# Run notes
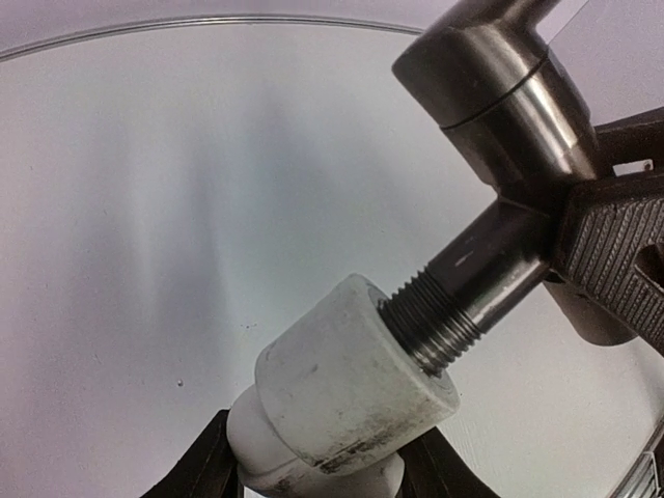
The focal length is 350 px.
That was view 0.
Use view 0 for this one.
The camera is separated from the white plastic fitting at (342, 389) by 6.3 cm.
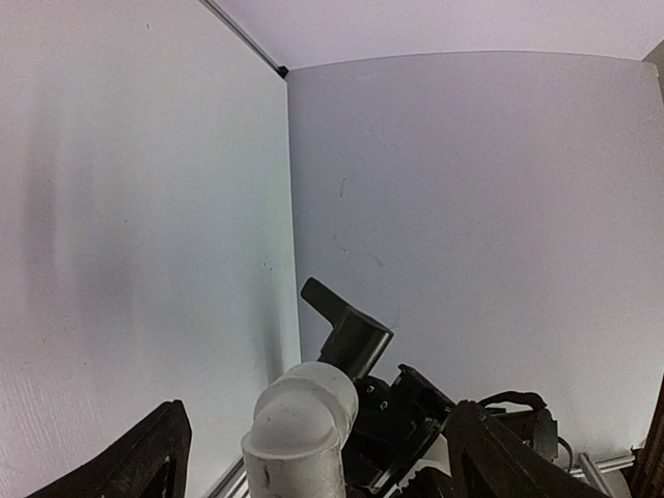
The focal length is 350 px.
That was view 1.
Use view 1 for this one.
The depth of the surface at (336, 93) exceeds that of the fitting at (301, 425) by 66.3 cm.
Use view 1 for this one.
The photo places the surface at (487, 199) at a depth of 69.3 cm.
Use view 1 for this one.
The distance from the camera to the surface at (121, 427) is 27.1 cm.
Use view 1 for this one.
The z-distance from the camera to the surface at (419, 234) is 73.4 cm.
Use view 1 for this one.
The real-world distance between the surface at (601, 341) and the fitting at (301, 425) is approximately 86.6 cm.
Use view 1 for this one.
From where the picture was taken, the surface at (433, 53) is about 70.1 cm away.
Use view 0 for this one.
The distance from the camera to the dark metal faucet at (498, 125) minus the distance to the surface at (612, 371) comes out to -27.6 cm.
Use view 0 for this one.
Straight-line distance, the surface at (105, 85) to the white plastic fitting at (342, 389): 35.7 cm.
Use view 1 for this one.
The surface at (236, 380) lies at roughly 49.6 cm from the camera.
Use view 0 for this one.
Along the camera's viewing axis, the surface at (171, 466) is 18.6 cm out.
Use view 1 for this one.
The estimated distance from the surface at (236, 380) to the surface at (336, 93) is 63.0 cm.
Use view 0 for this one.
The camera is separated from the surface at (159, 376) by 20.8 cm.
